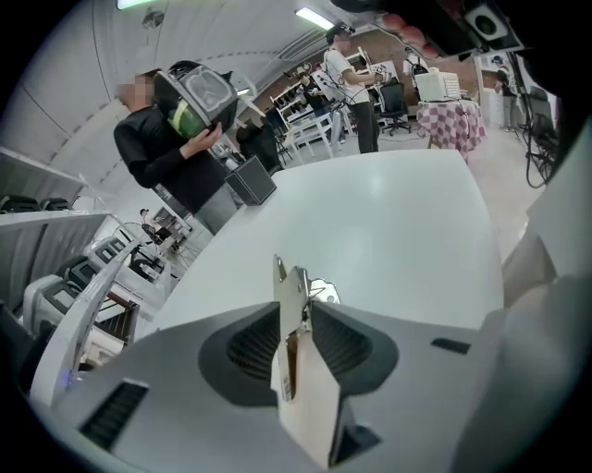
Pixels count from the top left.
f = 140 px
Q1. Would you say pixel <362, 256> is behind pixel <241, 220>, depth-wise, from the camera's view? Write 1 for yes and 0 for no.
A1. 0

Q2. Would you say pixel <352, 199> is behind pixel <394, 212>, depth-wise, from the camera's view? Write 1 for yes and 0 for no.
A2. 1

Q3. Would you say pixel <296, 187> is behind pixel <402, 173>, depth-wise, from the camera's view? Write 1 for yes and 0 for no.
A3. 1

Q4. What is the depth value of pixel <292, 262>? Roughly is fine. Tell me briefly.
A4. Its depth is about 8 in.

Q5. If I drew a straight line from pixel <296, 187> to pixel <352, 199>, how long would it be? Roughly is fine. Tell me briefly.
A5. Roughly 7 in in a straight line.

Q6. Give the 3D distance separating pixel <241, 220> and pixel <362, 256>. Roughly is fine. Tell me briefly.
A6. approx 13 in

